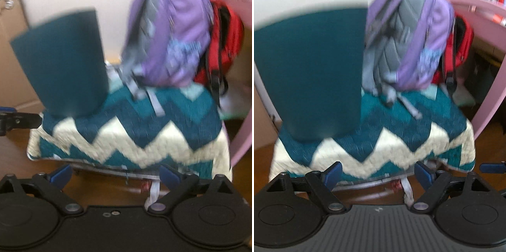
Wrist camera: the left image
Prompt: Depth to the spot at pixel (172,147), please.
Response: About 35.2 centimeters.

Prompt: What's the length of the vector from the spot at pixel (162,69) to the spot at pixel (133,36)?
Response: My estimate is 17.5 centimeters.

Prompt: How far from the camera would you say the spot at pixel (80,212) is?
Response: About 5.0 centimeters from the camera.

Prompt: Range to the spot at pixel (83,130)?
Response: It's about 38.0 centimeters away.

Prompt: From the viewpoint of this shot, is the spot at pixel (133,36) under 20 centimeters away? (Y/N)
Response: N

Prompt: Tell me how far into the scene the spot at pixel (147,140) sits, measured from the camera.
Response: About 35.3 centimeters from the camera.

